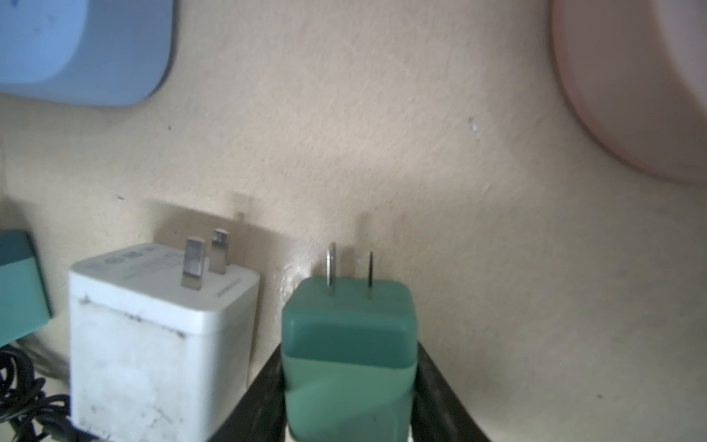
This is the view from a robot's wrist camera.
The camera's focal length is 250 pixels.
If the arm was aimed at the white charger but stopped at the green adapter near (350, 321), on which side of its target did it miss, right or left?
right

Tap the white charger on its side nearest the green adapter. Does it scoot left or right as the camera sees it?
left

